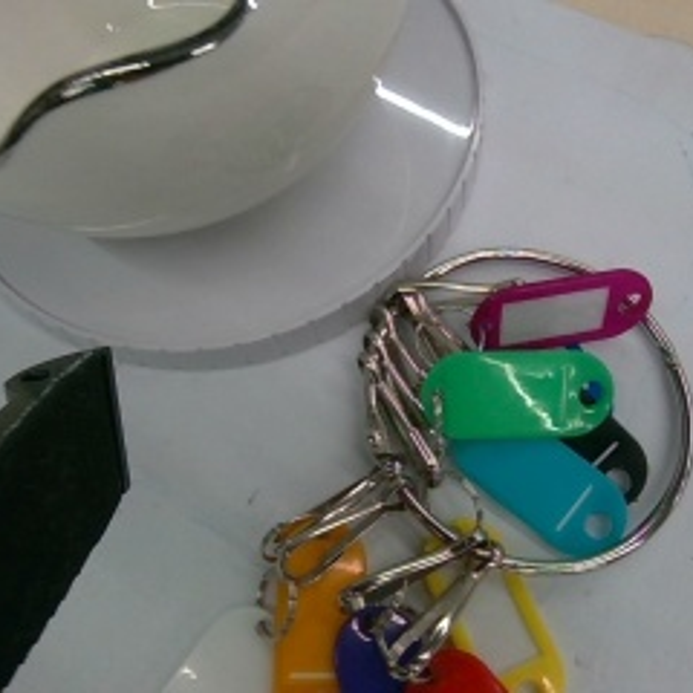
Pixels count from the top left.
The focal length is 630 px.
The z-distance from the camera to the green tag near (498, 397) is 15.2 cm.
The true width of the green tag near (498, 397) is 2.1 cm.
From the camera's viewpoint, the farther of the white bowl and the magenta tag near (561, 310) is the magenta tag.
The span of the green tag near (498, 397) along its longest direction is 4.8 cm.
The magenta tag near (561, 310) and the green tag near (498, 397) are 3.0 cm apart.
